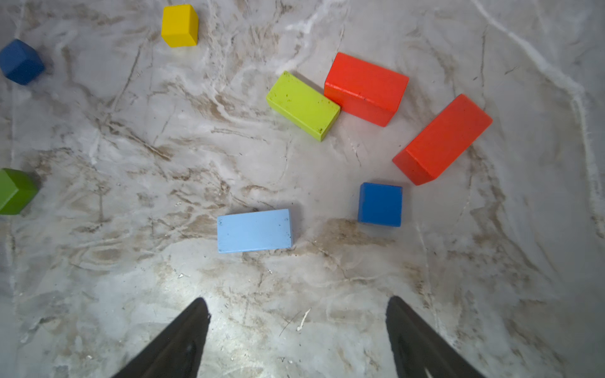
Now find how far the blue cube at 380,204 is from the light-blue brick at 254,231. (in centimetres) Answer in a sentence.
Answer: The light-blue brick at 254,231 and the blue cube at 380,204 are 10.1 cm apart.
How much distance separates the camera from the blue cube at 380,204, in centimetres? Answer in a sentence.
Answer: The distance from the camera to the blue cube at 380,204 is 16.6 cm.
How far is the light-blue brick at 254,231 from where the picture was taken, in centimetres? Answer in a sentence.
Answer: Seen from the camera, the light-blue brick at 254,231 lies at a depth of 17.1 cm.
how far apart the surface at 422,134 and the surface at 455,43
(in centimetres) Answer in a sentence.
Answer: Measured point to point, the surface at 422,134 and the surface at 455,43 are 10.8 cm apart.
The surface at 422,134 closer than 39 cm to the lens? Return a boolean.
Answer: true
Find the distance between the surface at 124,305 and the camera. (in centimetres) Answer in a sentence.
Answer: The z-distance from the camera to the surface at 124,305 is 18.5 cm.
